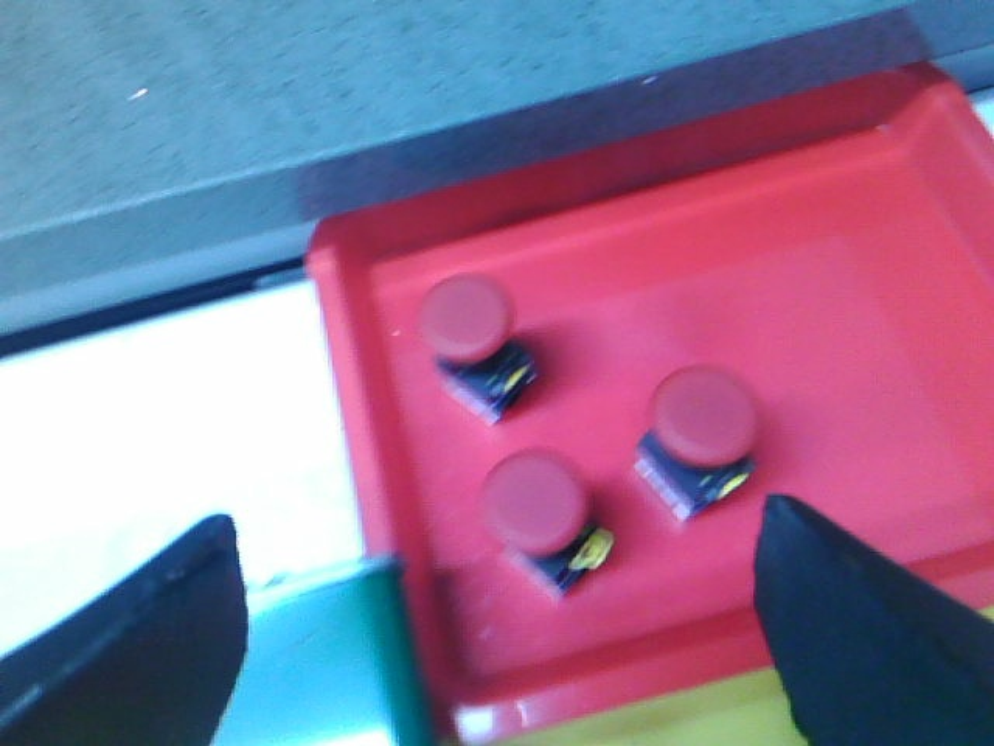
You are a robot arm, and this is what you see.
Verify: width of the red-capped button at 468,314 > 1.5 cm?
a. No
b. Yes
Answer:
b.
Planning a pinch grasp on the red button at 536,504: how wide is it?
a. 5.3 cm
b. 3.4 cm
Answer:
b.
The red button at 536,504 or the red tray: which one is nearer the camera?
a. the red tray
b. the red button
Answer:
b.
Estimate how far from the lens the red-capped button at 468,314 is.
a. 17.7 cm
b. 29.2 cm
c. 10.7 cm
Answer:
b.
